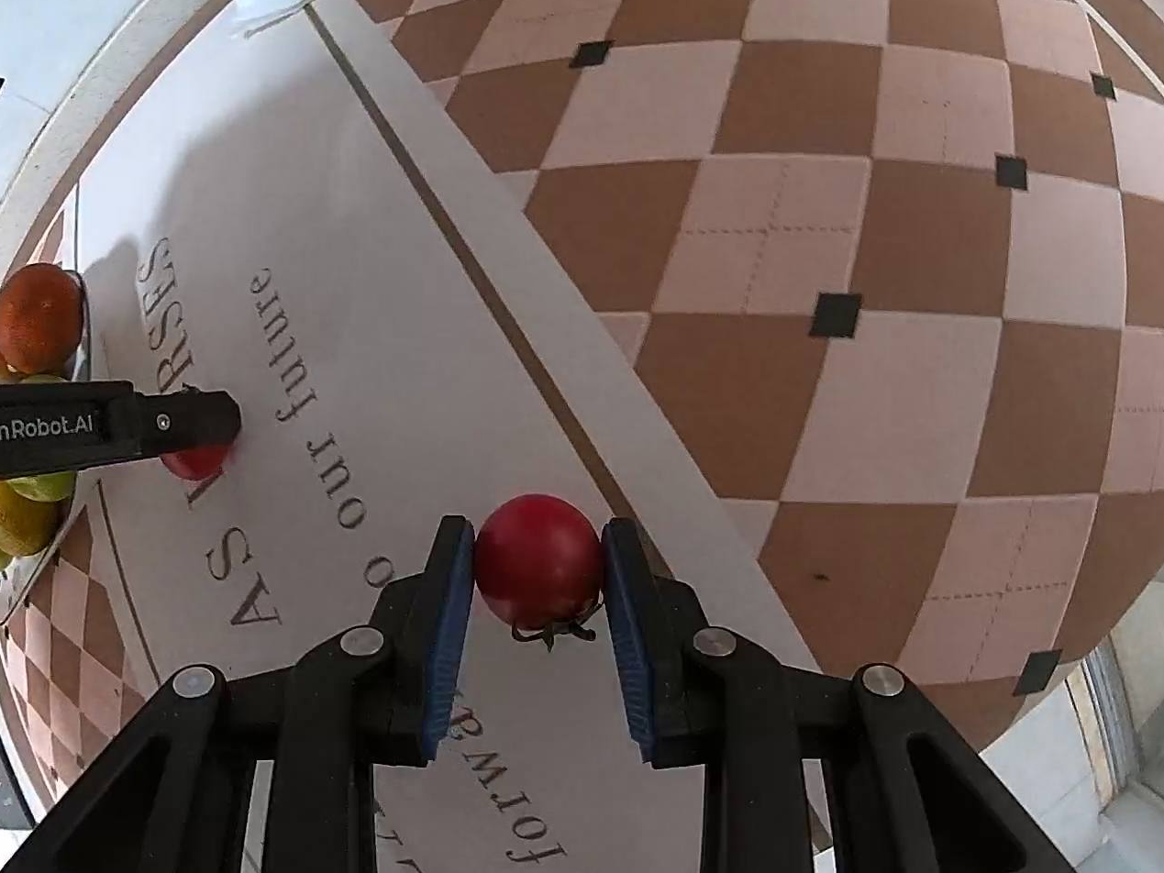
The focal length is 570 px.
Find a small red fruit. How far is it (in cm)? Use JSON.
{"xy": [537, 554], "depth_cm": 10.5}
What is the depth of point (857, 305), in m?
0.131
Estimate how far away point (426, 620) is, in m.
0.080
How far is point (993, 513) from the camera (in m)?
0.109
